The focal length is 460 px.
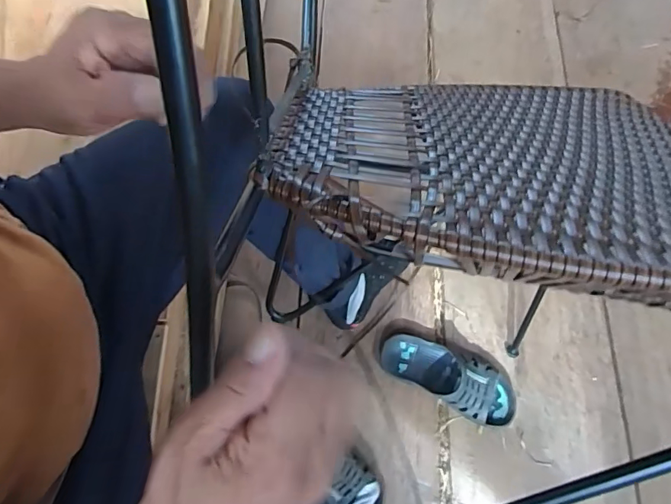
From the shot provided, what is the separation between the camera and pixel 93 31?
0.845ft

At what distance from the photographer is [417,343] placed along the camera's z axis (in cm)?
82.6

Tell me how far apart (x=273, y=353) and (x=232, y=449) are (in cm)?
4.0

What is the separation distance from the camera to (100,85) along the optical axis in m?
0.260

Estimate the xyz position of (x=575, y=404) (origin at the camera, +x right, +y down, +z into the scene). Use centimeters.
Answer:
(42.1, 26.6, 77.6)

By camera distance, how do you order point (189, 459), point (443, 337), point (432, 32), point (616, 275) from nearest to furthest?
point (189, 459)
point (616, 275)
point (443, 337)
point (432, 32)

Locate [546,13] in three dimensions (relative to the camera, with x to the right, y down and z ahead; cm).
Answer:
(52.7, -59.3, 111.1)

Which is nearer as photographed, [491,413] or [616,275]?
[616,275]

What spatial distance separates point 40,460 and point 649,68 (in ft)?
4.362

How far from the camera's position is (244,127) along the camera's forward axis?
1.773ft

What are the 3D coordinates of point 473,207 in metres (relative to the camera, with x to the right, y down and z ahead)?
(0.088, -0.028, 0.285)

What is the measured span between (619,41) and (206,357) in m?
1.268

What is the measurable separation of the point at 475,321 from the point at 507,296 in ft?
0.289

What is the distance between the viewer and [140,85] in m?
0.254

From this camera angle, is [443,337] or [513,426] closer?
[513,426]

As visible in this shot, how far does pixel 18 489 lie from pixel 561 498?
371 mm

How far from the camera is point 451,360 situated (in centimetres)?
81.5

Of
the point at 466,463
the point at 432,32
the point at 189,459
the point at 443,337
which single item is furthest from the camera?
the point at 432,32

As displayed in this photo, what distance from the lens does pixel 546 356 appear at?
81.3cm

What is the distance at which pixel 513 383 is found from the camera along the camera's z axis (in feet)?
2.629

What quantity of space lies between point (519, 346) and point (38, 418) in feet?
2.392

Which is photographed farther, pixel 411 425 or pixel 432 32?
pixel 432 32

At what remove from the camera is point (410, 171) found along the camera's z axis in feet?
1.067
